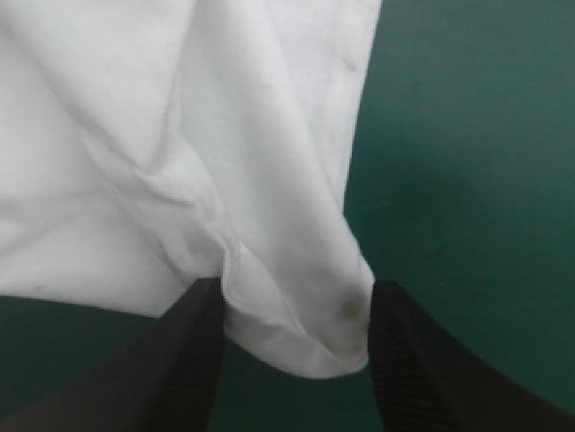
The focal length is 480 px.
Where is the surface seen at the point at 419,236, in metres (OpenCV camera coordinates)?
(0.038, 0.006, 0.140)

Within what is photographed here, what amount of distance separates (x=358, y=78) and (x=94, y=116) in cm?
6.6

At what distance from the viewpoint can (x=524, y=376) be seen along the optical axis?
0.153m

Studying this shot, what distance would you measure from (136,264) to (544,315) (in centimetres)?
12.1

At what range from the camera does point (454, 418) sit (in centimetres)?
6.7

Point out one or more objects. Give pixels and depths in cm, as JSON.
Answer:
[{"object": "T-shirt", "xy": [176, 123], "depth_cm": 12.2}]

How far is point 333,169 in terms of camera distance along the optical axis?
0.130 metres

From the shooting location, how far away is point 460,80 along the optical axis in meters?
0.125

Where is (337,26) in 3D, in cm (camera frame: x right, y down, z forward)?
(1.3, -4.8, 11.9)

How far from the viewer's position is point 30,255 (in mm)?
137

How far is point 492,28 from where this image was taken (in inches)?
4.74

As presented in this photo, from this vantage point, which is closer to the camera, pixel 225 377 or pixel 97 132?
pixel 97 132

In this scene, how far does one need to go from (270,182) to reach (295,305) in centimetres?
3.6

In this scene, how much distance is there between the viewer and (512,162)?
13.1 centimetres

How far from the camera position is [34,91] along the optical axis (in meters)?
0.124

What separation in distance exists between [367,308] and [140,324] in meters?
0.072

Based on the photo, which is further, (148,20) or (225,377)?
(225,377)
